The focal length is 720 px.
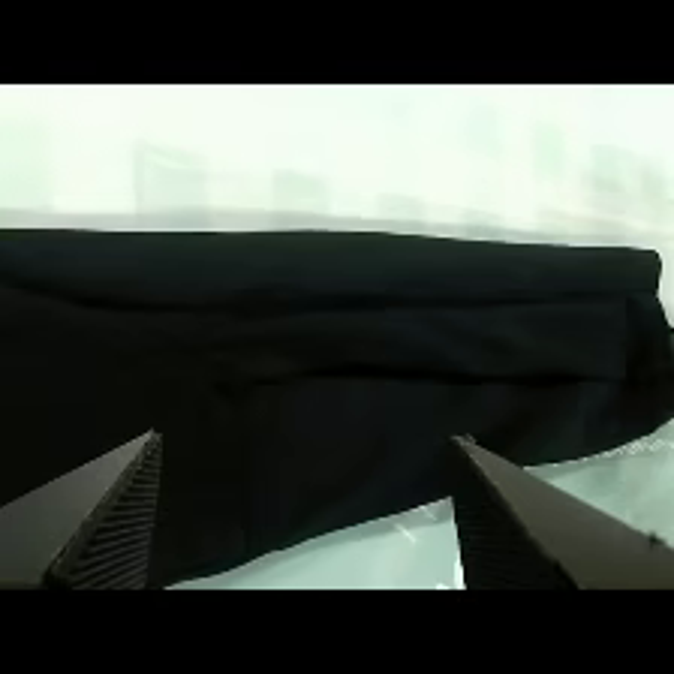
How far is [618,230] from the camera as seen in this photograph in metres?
0.592

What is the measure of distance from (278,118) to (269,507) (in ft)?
0.688

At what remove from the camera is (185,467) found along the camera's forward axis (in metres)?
0.337

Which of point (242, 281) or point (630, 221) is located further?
point (630, 221)

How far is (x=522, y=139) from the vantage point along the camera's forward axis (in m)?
0.527

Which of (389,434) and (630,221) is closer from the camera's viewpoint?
(389,434)

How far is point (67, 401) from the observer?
31.1 centimetres

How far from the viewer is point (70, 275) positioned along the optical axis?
31.5cm

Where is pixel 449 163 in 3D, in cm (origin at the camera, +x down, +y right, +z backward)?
(-12.3, 9.0, -47.8)

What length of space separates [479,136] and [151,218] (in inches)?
10.17

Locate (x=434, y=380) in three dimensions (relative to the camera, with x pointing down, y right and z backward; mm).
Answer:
(19, 71, -427)

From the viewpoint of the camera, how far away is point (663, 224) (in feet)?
2.090

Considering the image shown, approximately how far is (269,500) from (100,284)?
132 mm

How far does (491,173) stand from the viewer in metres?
0.503

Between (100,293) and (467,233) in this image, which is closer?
(100,293)

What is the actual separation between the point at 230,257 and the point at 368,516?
0.527ft

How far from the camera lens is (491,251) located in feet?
1.509

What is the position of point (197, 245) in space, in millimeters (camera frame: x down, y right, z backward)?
(-50, -57, -351)

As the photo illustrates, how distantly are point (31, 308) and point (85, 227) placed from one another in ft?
0.153

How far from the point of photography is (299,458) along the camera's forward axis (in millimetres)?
371

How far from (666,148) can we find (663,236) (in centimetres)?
8.5
